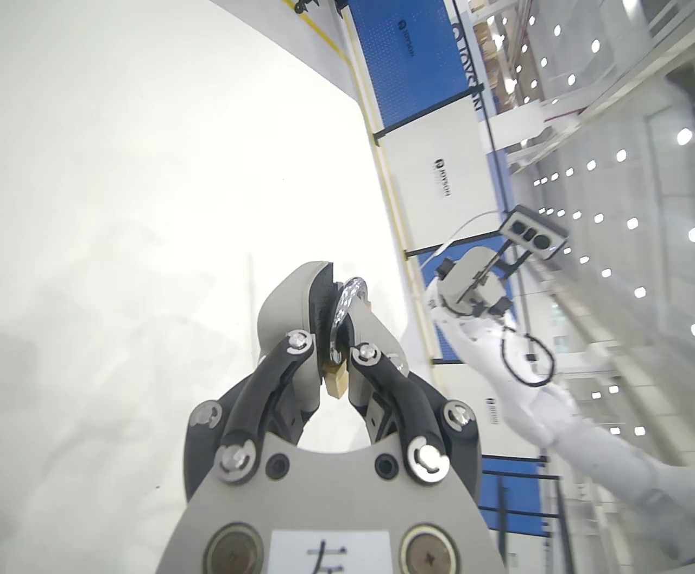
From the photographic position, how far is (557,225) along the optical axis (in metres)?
0.283

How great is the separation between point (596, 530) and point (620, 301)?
3.167 metres

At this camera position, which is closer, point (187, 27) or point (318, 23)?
point (187, 27)

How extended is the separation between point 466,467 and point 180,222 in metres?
0.239

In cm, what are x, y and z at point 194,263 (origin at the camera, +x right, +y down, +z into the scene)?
(-12.1, -2.0, 21.4)

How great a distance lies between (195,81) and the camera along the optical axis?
0.768 feet

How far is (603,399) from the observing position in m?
3.822

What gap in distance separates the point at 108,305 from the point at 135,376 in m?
0.050

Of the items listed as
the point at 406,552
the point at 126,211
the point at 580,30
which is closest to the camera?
the point at 406,552

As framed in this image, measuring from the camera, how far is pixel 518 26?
11.677ft

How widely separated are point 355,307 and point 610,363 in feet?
18.762

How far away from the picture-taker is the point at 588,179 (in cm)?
370.5

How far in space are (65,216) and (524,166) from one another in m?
5.864

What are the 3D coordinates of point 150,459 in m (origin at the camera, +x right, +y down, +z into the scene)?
(-0.128, 0.117, 0.168)

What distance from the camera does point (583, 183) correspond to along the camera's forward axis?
3824 millimetres

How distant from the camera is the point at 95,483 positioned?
139mm

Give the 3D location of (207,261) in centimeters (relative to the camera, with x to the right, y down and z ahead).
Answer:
(-11.5, -2.3, 22.6)

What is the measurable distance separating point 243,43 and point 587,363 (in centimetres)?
572.7

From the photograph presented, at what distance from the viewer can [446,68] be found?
2.172 metres

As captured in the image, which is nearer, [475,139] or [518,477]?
[475,139]

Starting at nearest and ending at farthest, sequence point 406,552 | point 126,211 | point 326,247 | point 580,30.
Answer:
1. point 406,552
2. point 126,211
3. point 326,247
4. point 580,30

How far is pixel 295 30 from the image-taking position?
5.767 ft

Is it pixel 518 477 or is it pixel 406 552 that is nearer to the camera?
pixel 406 552
